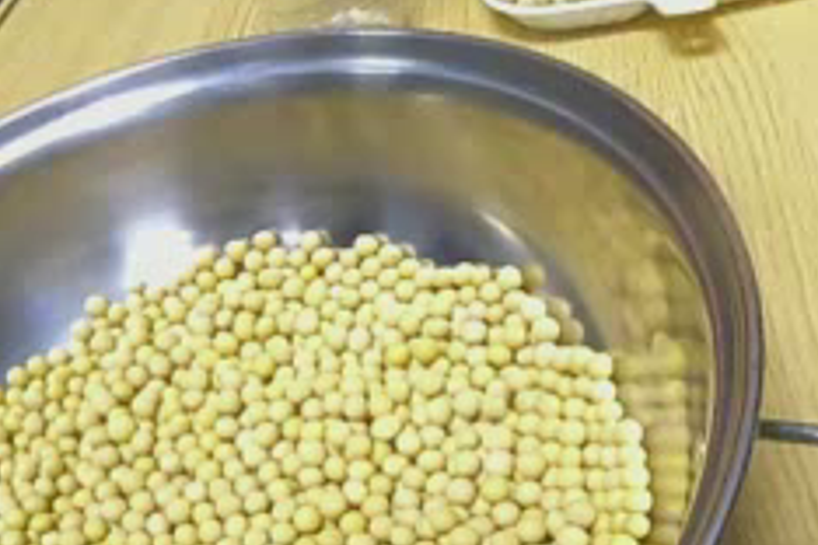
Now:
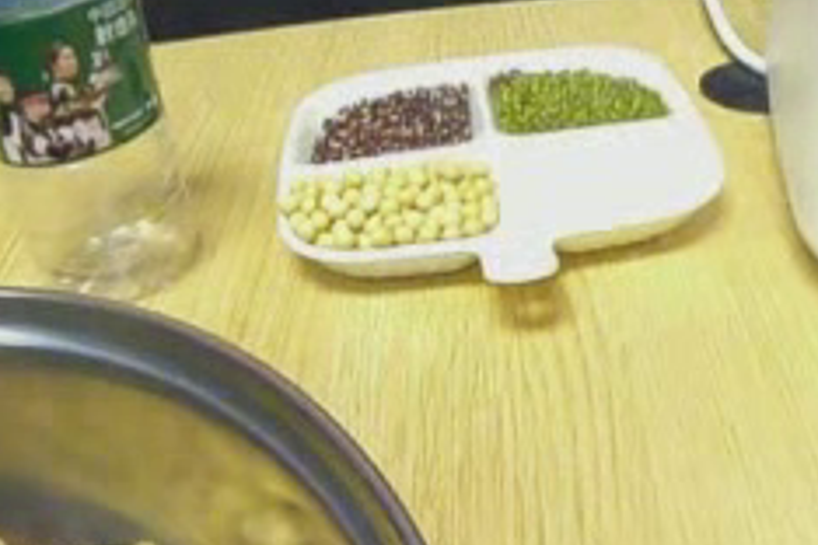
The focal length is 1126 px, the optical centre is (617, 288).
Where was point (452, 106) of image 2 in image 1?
out of view
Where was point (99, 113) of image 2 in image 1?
out of view
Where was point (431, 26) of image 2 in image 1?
out of view
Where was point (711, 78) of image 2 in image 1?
out of view
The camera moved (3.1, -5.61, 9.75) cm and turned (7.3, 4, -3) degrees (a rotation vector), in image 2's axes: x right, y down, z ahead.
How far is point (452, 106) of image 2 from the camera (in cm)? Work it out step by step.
Match in image 1: out of view, so can't triangulate
Depth by eye ≈ 43.2 cm
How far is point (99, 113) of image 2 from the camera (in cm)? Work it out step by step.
Match in image 1: out of view, so can't triangulate
Depth by eye ≈ 32.0 cm
